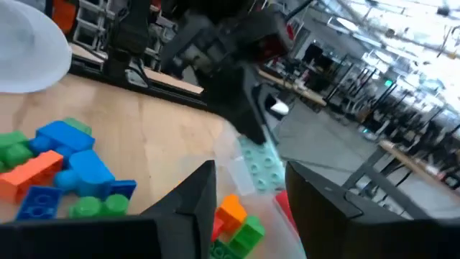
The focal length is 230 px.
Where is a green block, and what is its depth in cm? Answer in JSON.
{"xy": [249, 234], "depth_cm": 32.5}
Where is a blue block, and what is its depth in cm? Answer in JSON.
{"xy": [40, 202], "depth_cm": 24.9}
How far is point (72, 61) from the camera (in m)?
0.53
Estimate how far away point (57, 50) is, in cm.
42.9
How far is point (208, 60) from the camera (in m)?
0.23
